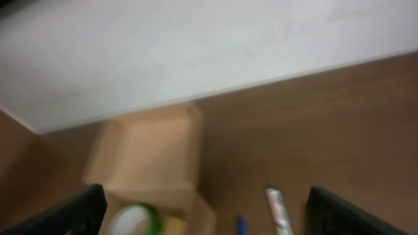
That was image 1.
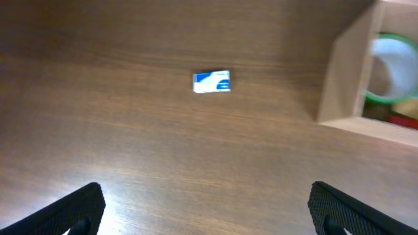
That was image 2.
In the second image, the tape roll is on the right.
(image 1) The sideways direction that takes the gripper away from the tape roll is right.
